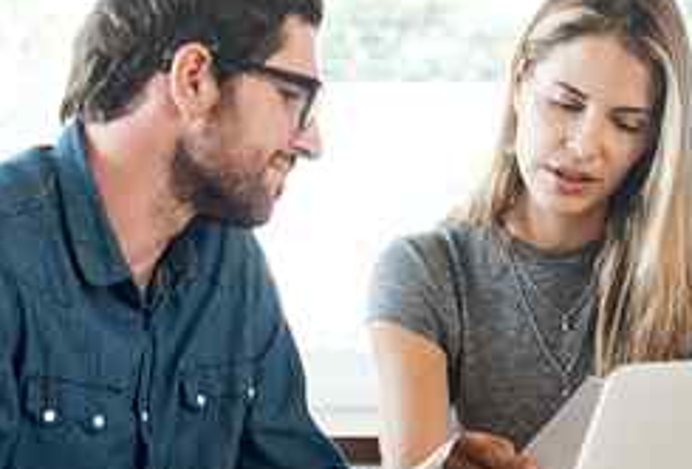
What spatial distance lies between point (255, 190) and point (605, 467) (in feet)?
1.94

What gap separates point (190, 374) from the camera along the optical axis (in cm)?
200

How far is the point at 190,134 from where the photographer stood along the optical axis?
6.49ft

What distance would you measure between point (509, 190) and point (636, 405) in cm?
105

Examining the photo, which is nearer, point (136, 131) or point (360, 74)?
point (136, 131)

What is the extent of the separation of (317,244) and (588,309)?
1.35m

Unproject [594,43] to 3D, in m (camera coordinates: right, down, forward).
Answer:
(0.27, -0.21, 2.45)

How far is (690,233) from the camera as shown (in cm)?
245

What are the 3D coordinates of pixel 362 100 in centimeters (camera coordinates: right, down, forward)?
(3, -23, 378)

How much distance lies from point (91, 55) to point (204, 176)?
161 millimetres

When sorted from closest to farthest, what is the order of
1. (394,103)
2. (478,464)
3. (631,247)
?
1. (478,464)
2. (631,247)
3. (394,103)

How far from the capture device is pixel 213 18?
1989mm

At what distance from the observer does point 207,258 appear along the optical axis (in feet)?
6.80

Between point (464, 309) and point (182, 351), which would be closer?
point (182, 351)

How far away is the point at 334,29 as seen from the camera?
149 inches

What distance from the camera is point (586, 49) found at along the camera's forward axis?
8.03 ft

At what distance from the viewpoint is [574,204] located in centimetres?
244

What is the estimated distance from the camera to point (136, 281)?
1.99m

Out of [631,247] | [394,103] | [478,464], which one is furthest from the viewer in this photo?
[394,103]

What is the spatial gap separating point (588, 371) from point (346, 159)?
1.37m

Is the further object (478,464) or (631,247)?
(631,247)

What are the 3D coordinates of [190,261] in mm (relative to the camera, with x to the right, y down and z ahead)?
(-144, 25, 2041)

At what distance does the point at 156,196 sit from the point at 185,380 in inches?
6.7
